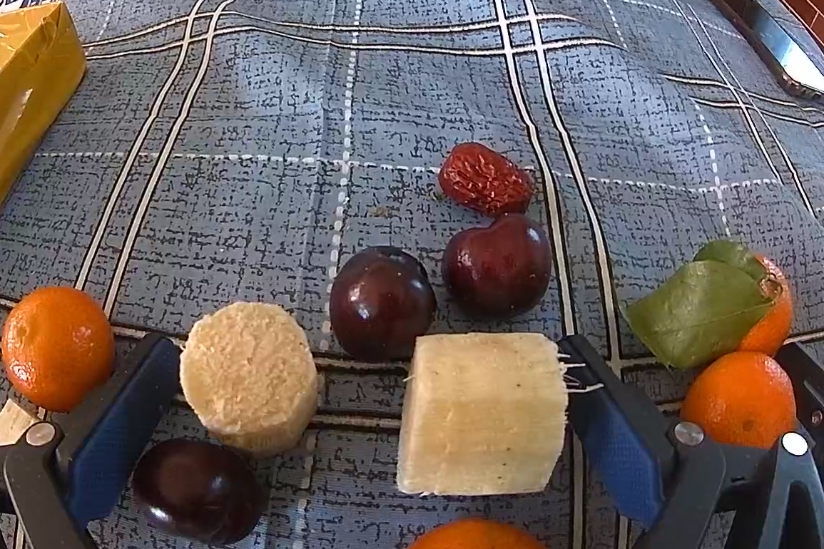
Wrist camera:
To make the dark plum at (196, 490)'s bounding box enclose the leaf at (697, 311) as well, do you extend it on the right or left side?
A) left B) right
B) right

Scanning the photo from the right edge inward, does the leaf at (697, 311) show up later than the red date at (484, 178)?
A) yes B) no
B) no

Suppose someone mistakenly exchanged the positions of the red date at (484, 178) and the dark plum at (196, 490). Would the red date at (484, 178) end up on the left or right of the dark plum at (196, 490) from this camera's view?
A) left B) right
A) left

